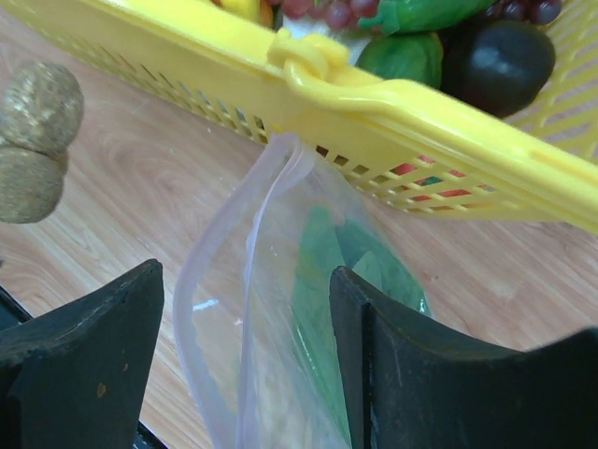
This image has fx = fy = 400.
Question: In this picture, how far from the camera is the point at (570, 186)?
Answer: 125 mm.

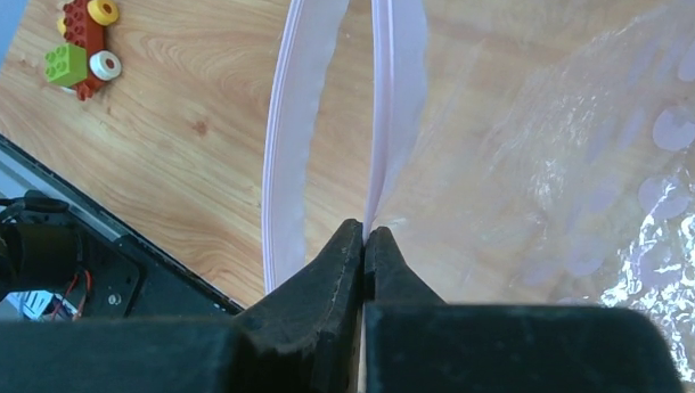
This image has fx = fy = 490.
Question: In this picture, how far from the camera is the point at (268, 73)?
Answer: 425 mm.

